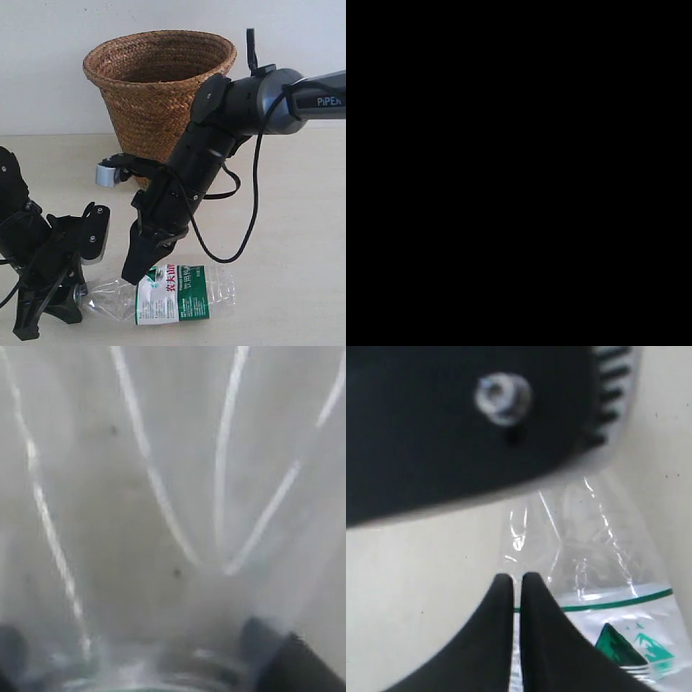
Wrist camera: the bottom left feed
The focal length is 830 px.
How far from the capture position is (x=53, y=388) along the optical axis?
0.431 ft

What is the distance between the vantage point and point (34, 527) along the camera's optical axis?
0.134 meters

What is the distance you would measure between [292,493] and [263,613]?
0.066ft

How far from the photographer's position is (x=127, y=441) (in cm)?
13.3

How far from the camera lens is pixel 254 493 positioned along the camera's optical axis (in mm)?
136

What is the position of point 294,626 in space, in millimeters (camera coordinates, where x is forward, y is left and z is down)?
(134, -19, 17)

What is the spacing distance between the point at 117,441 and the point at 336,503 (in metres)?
0.036

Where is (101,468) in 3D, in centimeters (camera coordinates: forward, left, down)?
(13.4, 1.1, -0.8)

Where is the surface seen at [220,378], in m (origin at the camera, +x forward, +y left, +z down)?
(0.133, -0.007, -0.022)

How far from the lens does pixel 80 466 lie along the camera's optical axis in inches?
5.25

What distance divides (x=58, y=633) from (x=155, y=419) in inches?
1.50

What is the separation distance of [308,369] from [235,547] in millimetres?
31

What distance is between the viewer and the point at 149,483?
134 millimetres

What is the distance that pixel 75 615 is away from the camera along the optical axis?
135 millimetres

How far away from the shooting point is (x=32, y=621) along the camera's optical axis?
13.4cm

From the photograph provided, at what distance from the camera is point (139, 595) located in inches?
5.34
